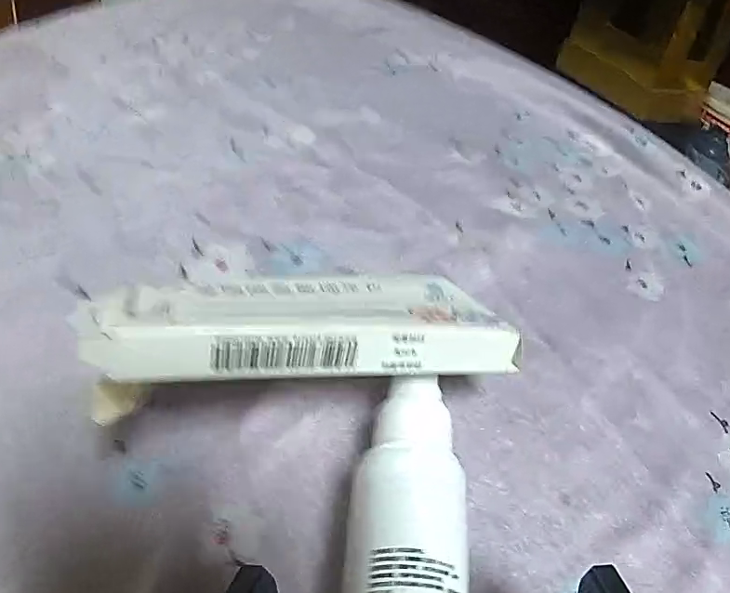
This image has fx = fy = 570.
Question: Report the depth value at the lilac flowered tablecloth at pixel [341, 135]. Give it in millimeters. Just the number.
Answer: 296

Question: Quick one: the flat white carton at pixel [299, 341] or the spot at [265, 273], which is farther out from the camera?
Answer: spot at [265, 273]

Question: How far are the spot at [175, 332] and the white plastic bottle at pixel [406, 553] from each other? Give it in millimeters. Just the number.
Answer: 76

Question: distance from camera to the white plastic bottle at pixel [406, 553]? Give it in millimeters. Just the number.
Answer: 115

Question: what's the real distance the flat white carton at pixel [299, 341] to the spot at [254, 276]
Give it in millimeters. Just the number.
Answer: 74

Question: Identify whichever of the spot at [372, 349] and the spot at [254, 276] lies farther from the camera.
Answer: spot at [254, 276]

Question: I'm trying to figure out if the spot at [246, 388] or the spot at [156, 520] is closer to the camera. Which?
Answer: spot at [156, 520]

